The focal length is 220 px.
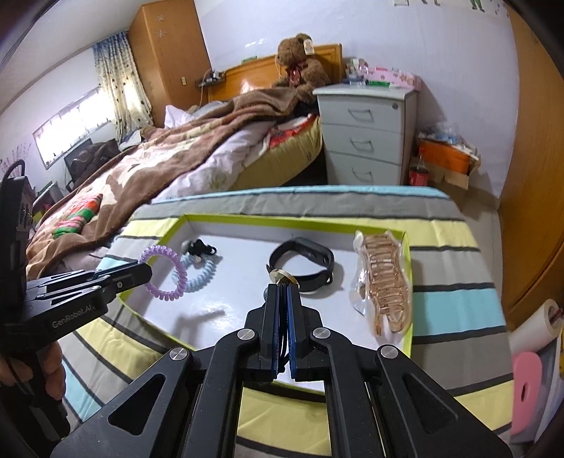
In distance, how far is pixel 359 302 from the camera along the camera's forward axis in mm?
172

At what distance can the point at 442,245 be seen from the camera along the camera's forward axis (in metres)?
0.199

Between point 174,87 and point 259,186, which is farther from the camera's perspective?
point 174,87

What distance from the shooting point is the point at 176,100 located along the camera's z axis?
161.6 centimetres

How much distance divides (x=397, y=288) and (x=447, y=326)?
7.7cm

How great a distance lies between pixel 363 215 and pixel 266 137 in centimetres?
72.2

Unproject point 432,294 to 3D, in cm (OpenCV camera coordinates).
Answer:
(14.4, 5.5, 16.3)

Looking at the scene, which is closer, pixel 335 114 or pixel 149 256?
pixel 149 256

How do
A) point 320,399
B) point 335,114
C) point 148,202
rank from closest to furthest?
point 320,399 < point 148,202 < point 335,114

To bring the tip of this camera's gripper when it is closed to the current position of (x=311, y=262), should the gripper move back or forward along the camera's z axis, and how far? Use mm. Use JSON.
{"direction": "forward", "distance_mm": 92}

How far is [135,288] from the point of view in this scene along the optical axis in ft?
0.695

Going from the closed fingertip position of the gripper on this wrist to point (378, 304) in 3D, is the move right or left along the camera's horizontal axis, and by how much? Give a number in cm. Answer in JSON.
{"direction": "right", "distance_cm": 6.4}

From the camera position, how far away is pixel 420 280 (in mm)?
178

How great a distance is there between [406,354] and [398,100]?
2.753ft

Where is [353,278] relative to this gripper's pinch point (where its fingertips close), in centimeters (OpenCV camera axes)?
(6.8, 0.3, 6.5)

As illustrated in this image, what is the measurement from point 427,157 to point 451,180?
0.163 metres

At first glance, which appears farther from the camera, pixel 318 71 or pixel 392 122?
pixel 318 71

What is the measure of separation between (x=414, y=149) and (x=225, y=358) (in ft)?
3.856

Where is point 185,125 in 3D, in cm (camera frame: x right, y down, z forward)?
(-64.4, -75.6, 122.9)

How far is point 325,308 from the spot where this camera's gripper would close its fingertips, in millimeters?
71

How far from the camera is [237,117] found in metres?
0.906

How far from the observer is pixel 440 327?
0.455 ft

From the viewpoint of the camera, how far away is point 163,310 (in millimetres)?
207

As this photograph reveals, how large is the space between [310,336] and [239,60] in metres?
2.118

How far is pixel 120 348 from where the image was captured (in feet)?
0.575

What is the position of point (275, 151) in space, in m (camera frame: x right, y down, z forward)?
(-0.020, -0.343, 0.829)

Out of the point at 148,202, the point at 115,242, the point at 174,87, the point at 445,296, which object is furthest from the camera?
the point at 174,87
